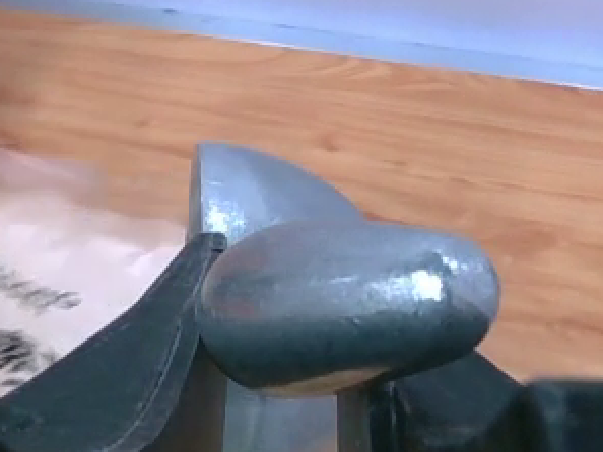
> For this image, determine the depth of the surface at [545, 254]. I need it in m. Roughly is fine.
It's 0.60m away.
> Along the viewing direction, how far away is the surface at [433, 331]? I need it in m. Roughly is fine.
I'd estimate 0.08m.
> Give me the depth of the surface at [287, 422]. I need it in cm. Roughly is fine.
Somewhere near 17cm.
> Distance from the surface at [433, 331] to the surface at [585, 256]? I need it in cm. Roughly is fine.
They're about 55cm apart.
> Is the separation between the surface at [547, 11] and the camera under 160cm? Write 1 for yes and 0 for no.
1
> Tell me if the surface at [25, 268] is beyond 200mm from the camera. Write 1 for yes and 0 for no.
1
